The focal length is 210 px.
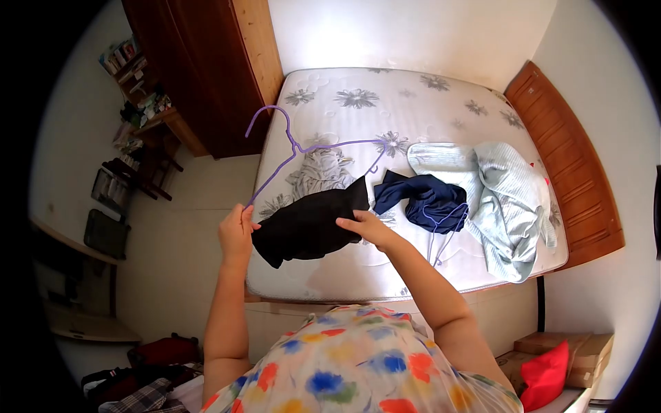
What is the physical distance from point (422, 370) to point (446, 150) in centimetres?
129.3

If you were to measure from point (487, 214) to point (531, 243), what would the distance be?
337 millimetres

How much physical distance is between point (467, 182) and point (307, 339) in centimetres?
118.5

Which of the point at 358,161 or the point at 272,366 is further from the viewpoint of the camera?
the point at 358,161

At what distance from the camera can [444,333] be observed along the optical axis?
1.049 ft

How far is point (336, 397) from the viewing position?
0.580ft

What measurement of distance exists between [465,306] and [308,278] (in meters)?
0.74

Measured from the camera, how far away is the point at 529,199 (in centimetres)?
90.7

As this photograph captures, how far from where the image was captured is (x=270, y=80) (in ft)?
4.15

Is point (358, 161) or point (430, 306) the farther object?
point (358, 161)

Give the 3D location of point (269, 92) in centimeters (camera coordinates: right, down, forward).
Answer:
(-59.8, -90.7, 131.1)

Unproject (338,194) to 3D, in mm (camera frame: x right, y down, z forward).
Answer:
(-25, -41, 458)

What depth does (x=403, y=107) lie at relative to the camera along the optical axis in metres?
1.35

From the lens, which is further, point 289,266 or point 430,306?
point 289,266

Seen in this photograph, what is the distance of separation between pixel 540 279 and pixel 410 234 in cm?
156.9

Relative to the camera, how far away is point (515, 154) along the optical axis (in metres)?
0.96

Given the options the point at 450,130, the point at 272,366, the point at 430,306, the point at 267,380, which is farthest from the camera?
the point at 450,130

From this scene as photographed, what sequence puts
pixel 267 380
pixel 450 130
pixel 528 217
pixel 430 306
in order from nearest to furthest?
pixel 267 380 < pixel 430 306 < pixel 528 217 < pixel 450 130

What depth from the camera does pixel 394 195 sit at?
106.7 centimetres

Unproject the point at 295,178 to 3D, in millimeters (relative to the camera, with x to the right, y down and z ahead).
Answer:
(-288, -189, 1098)

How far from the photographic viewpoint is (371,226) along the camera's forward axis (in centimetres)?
43.1

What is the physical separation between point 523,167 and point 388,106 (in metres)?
1.00

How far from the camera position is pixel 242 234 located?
1.136 ft
